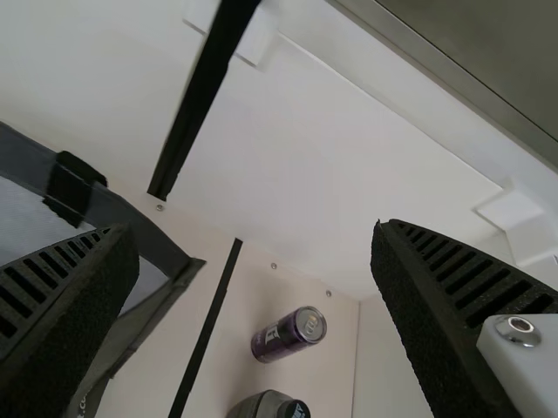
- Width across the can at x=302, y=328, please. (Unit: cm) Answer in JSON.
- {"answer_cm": 5.3}
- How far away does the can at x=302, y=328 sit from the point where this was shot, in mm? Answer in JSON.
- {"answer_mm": 500}
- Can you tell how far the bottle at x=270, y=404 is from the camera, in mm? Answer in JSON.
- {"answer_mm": 442}
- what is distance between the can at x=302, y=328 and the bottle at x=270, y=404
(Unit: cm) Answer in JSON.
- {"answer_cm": 10.8}
